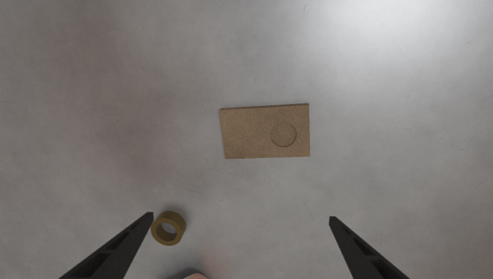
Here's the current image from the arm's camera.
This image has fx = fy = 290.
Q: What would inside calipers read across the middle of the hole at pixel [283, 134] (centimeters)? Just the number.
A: 3.3
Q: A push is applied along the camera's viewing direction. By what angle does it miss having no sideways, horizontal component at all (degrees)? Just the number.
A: 20
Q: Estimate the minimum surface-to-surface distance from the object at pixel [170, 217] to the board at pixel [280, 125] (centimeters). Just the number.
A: 12.2
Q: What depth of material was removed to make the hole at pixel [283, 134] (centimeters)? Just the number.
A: 0.3
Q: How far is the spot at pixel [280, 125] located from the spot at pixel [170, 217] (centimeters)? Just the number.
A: 20.8
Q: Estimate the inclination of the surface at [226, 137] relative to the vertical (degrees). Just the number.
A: 90
